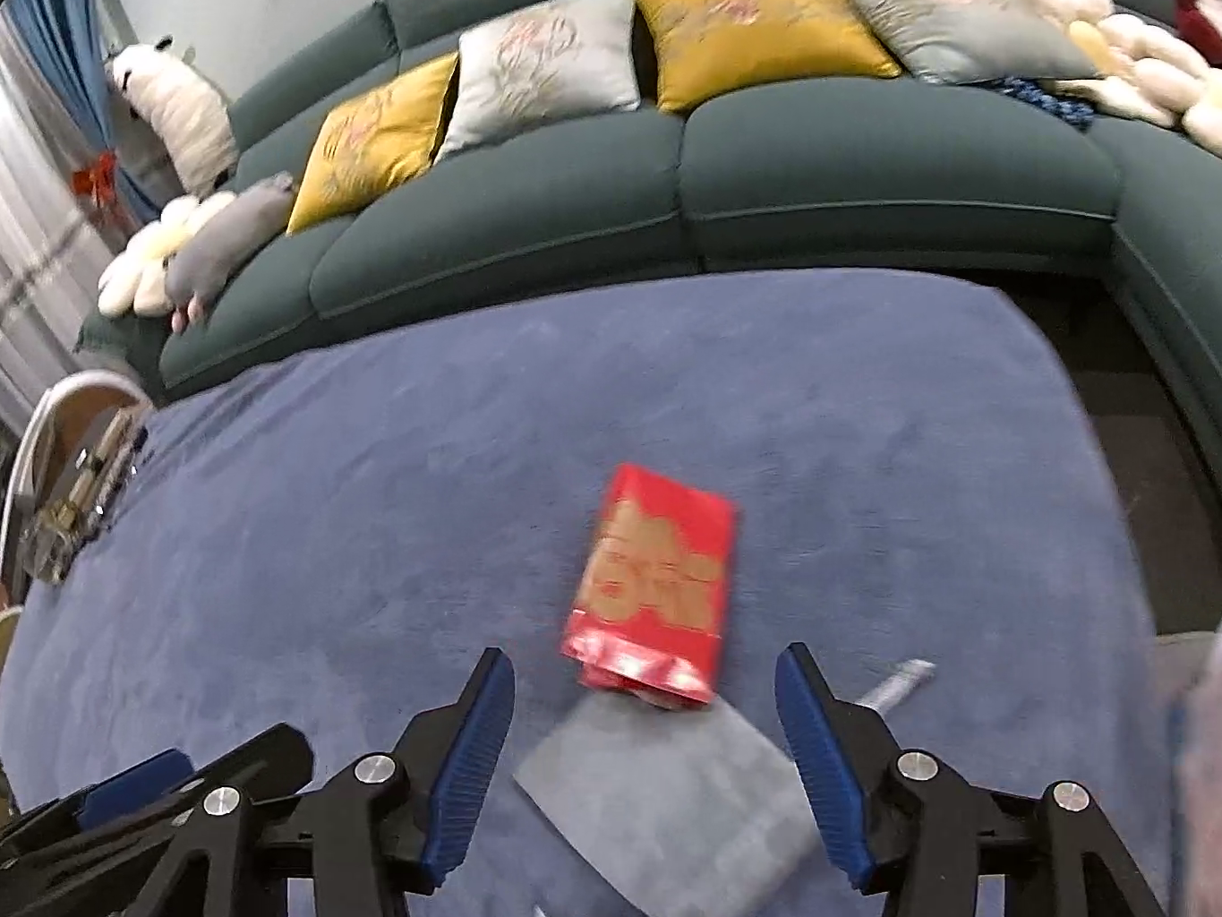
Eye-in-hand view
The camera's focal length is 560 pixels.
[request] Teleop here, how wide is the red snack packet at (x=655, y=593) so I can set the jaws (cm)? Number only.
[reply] 5.4
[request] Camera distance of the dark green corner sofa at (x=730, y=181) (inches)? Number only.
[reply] 25.4
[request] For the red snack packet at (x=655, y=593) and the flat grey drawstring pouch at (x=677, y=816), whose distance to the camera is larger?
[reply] red snack packet
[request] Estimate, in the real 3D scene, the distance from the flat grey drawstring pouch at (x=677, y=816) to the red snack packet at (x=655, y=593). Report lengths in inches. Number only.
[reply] 3.1
